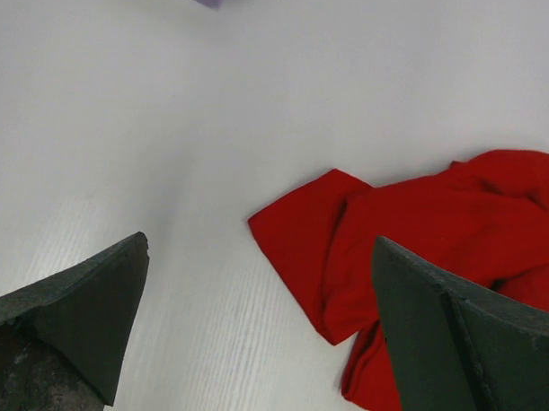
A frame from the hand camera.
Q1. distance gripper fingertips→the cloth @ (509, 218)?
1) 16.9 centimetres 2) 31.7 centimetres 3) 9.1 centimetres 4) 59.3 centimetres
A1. 2) 31.7 centimetres

